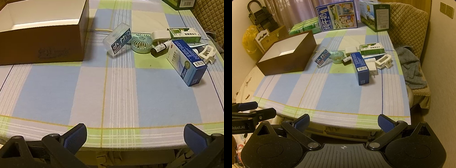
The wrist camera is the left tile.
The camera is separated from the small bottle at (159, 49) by 19 inches.
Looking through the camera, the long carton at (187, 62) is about 16 inches away.
